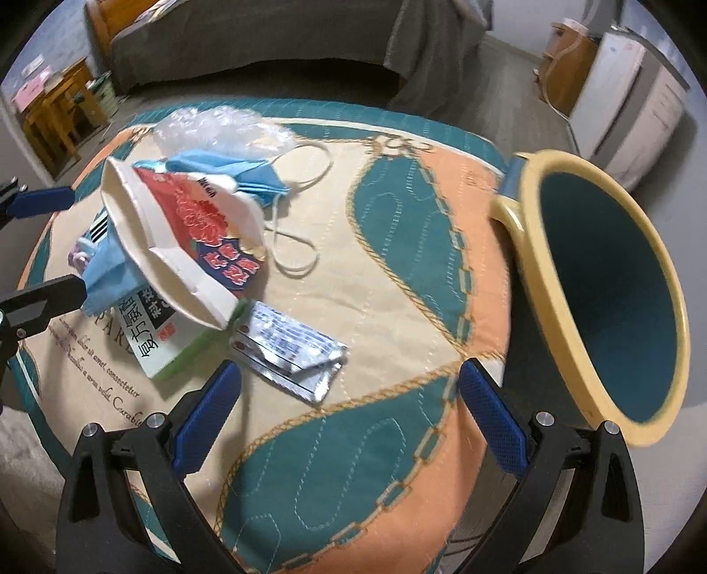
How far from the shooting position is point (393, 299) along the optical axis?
135 millimetres

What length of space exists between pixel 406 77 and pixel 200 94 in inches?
31.46

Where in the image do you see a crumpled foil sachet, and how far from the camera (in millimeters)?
(294, 353), 116 millimeters

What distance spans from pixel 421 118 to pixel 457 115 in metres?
0.632

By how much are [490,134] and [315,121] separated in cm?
66.8

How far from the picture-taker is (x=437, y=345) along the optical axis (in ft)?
0.405

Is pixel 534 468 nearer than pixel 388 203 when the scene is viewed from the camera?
Yes

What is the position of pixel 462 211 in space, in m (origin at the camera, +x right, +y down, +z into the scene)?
(0.074, -0.050, 0.162)

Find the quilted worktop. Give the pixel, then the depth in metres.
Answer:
(354, 477), 0.097 metres

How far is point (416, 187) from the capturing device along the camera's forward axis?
0.171 meters

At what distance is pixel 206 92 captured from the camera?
73.3 centimetres

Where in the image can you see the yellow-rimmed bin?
(610,283)

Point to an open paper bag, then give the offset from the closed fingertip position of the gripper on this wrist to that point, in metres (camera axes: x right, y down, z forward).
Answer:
(190, 230), offset (-0.076, -0.064, -0.018)

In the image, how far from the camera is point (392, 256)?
0.147 m

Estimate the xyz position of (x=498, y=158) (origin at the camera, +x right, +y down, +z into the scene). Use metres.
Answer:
(0.132, -0.116, 0.195)

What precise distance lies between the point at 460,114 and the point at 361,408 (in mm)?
857

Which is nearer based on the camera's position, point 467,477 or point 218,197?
point 467,477

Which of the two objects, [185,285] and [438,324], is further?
[438,324]

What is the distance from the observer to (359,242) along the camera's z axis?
0.152m

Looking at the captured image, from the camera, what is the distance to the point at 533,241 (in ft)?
0.393

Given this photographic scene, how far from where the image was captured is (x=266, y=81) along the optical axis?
724 mm
